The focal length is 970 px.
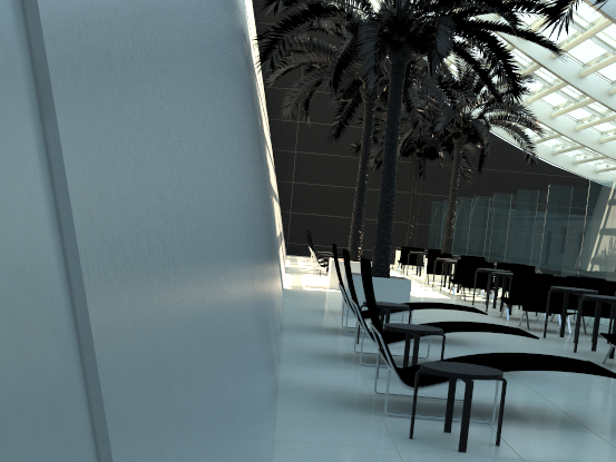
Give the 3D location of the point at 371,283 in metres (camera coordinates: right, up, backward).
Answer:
(0.47, -0.39, -7.21)

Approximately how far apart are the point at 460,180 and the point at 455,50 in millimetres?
24090

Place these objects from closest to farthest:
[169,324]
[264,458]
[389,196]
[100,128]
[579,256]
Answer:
[100,128] → [169,324] → [264,458] → [389,196] → [579,256]

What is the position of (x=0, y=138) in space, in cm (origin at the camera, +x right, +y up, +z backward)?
(-34, 10, -110)

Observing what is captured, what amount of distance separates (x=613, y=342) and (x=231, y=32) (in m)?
5.99

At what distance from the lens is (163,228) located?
223 centimetres

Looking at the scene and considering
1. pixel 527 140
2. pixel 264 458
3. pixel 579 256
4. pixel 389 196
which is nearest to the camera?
pixel 264 458

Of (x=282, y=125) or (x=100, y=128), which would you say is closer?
(x=100, y=128)

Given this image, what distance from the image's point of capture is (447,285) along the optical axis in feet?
89.4

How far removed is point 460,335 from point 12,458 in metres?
13.1

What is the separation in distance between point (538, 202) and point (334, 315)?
33.3 ft

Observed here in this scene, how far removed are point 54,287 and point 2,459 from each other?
0.34 metres

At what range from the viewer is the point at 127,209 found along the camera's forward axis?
177 cm

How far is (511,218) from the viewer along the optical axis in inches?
1035

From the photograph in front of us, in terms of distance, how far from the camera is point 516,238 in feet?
77.9

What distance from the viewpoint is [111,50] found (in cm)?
188

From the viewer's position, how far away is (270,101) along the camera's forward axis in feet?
132

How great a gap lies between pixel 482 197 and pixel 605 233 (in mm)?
11403

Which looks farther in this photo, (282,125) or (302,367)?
(282,125)

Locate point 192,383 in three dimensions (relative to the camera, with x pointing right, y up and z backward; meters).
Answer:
(-0.28, -0.37, -2.34)

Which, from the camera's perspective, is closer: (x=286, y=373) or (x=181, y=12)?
(x=181, y=12)

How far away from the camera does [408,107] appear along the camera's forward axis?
75.7 ft

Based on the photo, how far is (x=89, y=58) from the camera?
163 centimetres
